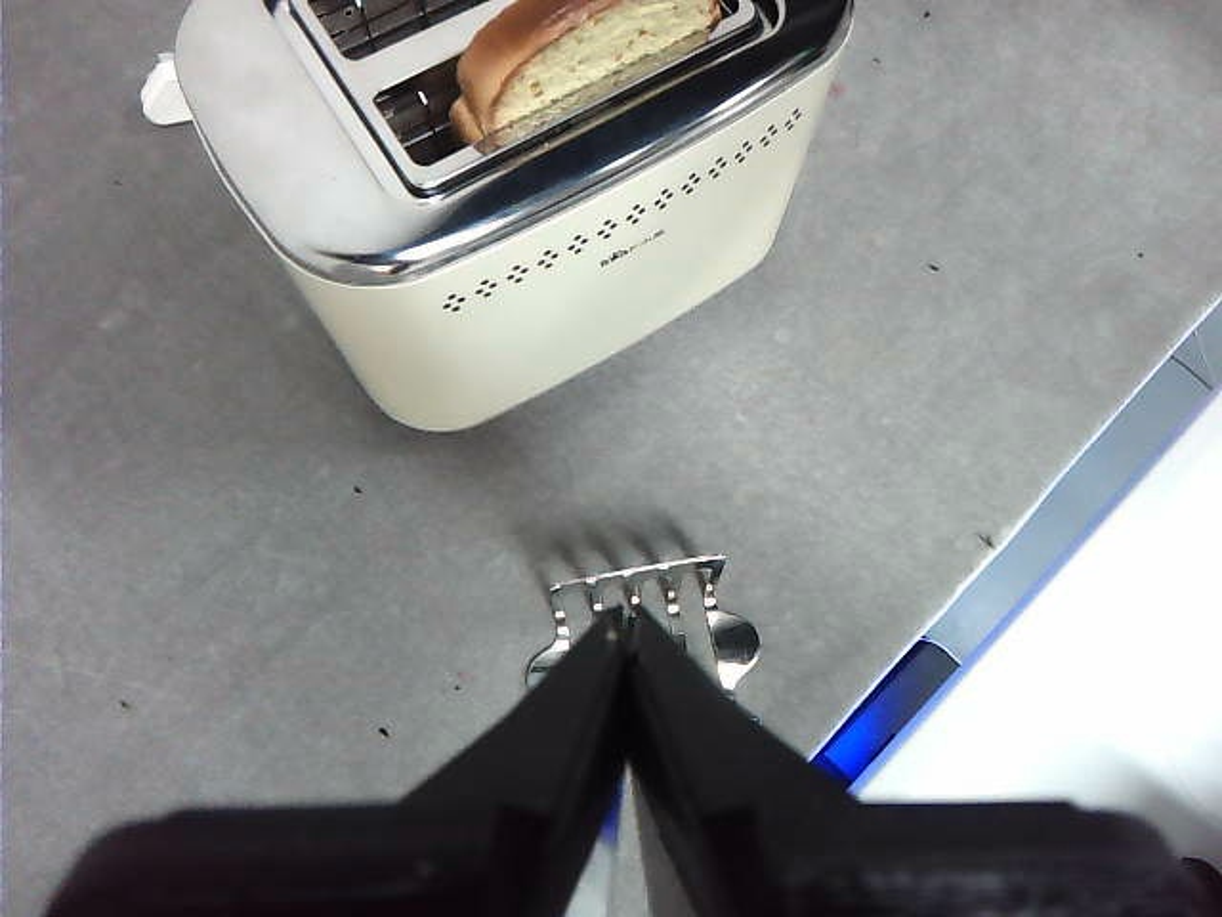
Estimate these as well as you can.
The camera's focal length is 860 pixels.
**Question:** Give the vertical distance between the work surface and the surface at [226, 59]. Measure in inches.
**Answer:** 7.4 in.

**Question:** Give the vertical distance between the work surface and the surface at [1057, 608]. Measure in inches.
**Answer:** 0.0 in.

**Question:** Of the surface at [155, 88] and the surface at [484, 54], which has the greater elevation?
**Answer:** The surface at [484, 54].

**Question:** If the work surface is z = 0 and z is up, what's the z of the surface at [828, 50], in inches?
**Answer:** 7.0 in.

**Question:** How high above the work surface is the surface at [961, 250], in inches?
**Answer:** 0.0 in.

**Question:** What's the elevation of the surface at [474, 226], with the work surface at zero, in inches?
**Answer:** 7.2 in.

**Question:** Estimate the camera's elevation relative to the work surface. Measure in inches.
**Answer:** 17.4 in.

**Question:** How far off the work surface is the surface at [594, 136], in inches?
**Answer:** 7.3 in.

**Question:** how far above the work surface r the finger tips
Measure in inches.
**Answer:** 12.1 in.

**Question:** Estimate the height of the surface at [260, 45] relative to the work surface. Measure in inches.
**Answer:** 7.5 in.

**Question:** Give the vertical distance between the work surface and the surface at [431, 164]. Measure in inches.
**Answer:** 7.5 in.

